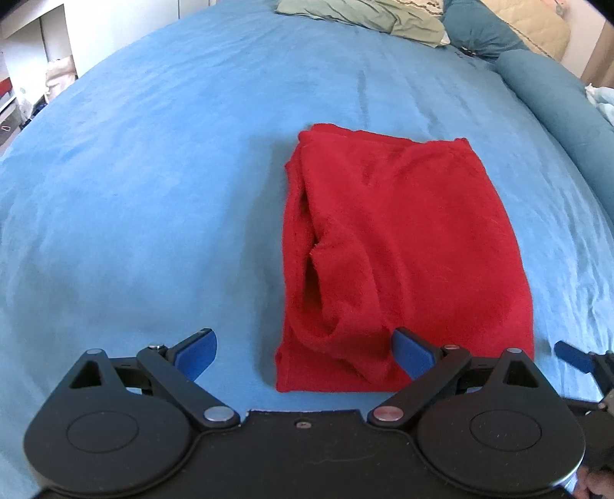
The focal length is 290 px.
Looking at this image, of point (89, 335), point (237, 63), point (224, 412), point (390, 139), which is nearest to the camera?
point (224, 412)

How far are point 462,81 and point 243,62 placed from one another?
55.6 centimetres

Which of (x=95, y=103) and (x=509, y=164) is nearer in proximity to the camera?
(x=95, y=103)

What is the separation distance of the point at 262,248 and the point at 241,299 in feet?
0.15

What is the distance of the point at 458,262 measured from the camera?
175 millimetres

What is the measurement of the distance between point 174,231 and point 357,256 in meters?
0.14

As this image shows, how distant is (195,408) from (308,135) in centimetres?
24.3

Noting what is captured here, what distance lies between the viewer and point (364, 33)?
0.65 m

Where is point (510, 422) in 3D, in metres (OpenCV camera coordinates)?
(0.049, 0.037, 0.048)

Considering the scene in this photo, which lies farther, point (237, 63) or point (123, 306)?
point (237, 63)

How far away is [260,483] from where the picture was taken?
4.1cm

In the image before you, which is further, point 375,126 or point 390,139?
point 375,126

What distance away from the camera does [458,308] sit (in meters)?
0.16

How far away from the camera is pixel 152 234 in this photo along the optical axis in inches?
8.00

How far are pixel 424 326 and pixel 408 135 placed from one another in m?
0.28

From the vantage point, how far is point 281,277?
203 millimetres

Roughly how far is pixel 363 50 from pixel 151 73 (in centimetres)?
48.6

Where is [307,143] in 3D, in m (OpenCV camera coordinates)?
(0.000, -0.110, 0.236)

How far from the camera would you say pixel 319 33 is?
1.862ft

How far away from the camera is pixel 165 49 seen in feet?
1.33

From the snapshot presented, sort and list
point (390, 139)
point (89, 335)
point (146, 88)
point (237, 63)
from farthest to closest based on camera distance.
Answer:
point (237, 63) > point (146, 88) > point (390, 139) > point (89, 335)

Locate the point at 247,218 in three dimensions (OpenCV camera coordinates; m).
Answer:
(-0.048, -0.040, 0.225)

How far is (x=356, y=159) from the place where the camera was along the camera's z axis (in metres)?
0.23
